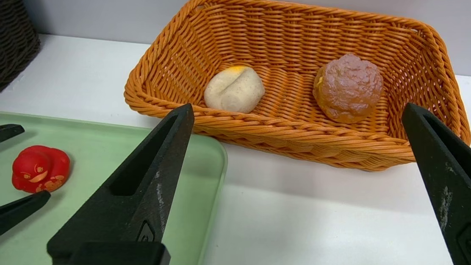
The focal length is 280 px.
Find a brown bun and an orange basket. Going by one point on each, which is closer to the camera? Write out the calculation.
Brown bun: pixel (347, 89), depth ~ 28.2 cm
Orange basket: pixel (275, 36), depth ~ 35.3 cm
Depths: 28.2 < 35.3
Closer: brown bun
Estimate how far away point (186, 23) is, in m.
0.317
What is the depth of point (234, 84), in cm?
29.9
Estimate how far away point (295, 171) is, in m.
0.302
